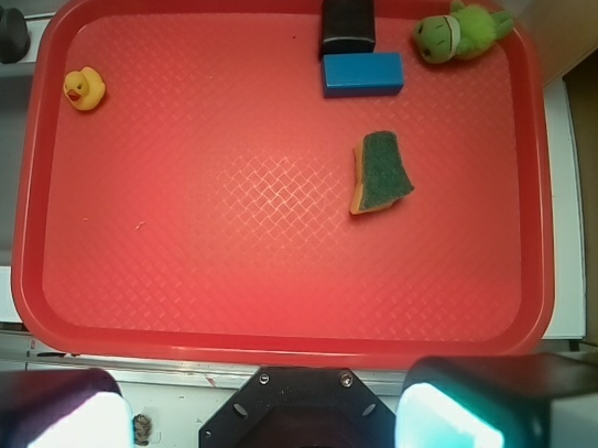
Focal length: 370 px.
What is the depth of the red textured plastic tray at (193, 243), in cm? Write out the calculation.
Physical size ≈ 41.9 cm
Opposite edges: (21, 180), (548, 180)
Apparent size = 548 - 21 = 527 px
Distance from the camera = focal length × physical size / apparent size = 370 × 41.9 / 527 = 29.4 cm
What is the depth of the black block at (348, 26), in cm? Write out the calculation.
Physical size ≈ 4.1 cm
Opposite edges: (322, 26), (374, 26)
Apparent size = 374 - 322 = 52 px
Distance from the camera = focal length × physical size / apparent size = 370 × 4.1 / 52 = 29.2 cm
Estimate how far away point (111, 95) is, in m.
0.30
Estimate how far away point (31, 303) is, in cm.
28.3
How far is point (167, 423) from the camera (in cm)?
28.2
